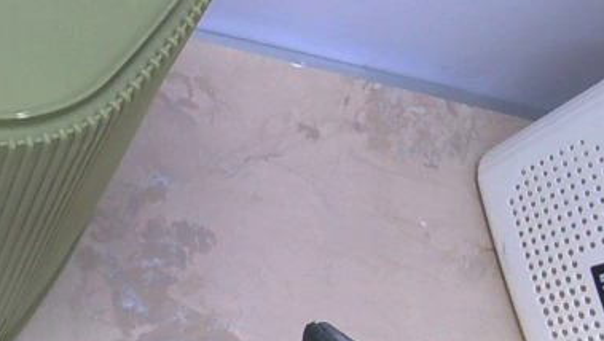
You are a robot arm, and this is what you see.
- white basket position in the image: (585, 297)
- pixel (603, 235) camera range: 593 millimeters.
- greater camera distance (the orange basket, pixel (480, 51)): Orange basket not found.
